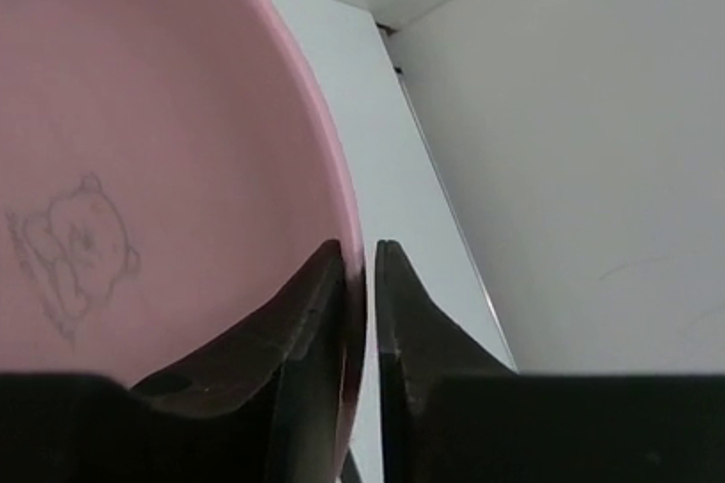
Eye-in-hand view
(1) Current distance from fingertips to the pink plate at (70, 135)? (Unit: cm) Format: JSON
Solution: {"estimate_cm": 9.3}
